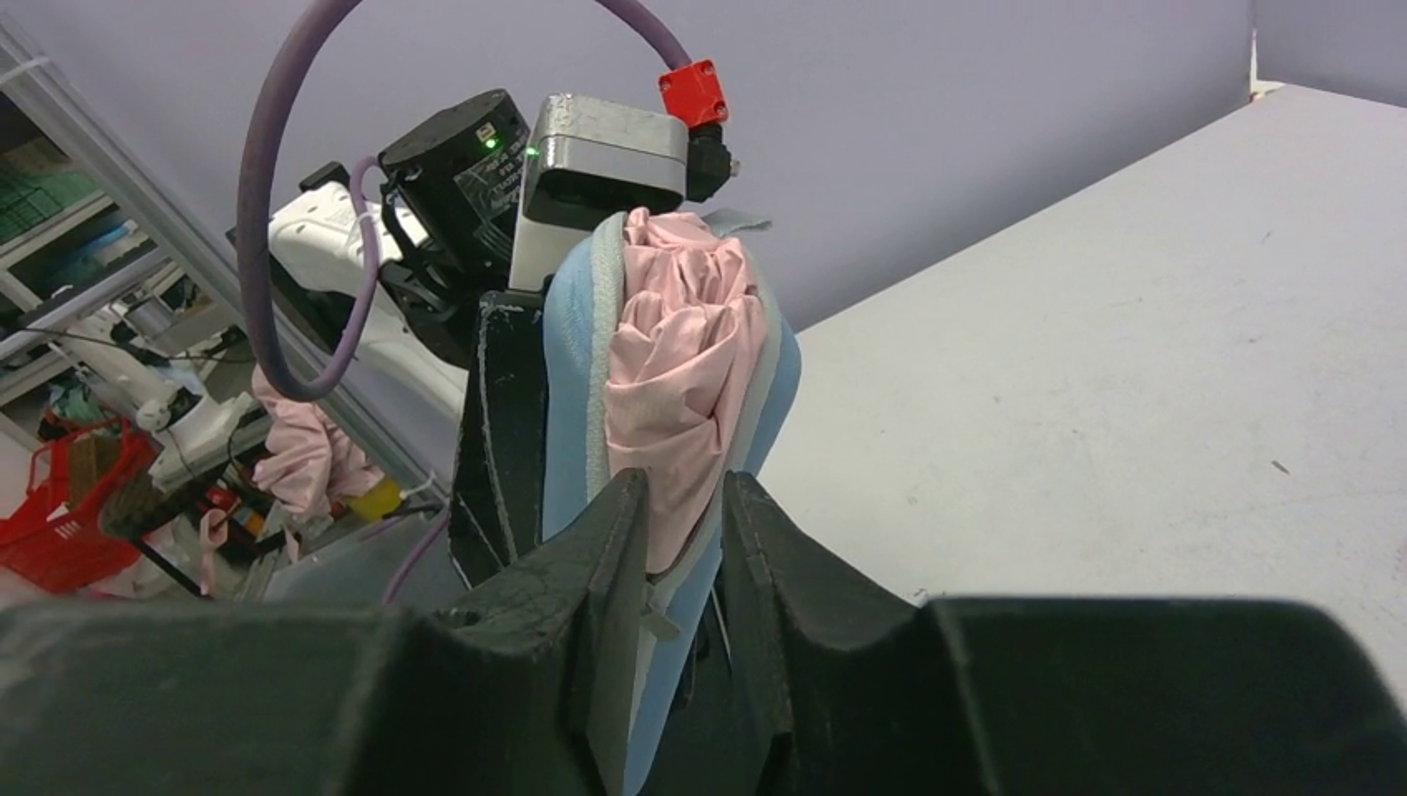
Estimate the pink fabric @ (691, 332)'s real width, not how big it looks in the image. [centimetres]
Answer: The estimated width of the pink fabric @ (691, 332) is 2.9 centimetres.
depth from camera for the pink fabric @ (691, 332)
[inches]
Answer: The distance between the lens and the pink fabric @ (691, 332) is 5.8 inches.
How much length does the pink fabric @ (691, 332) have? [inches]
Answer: Tip to tip, the pink fabric @ (691, 332) measures about 3.3 inches.
